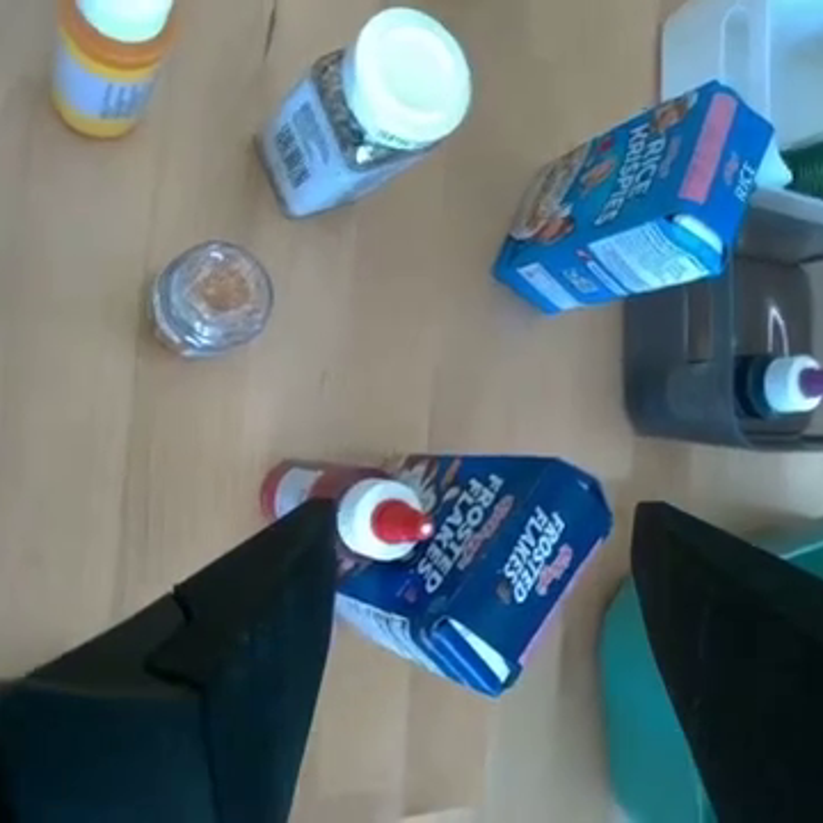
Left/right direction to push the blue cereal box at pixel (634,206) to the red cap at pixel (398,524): left.
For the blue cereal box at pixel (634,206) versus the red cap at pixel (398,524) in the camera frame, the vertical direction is up.
